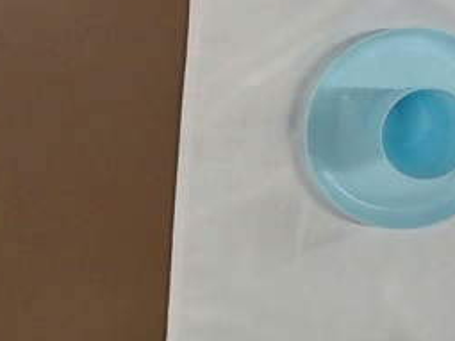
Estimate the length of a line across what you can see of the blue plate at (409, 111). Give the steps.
Actual size ≈ 18.3 cm
Edges: (407, 29), (407, 227)
Size in pixels = 227 - 29 = 198 px
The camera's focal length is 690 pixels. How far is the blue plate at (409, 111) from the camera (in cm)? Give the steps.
Depth = focal length * actual size / size in pixels = 690 * 18.3 / 198 = 63.8 cm
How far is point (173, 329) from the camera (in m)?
0.683
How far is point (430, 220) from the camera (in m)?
0.643
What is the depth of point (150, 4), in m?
0.625
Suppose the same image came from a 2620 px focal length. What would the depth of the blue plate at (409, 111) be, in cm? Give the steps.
Depth = focal length * actual size / size in pixels = 2620 * 18.3 / 198 = 242.2 cm
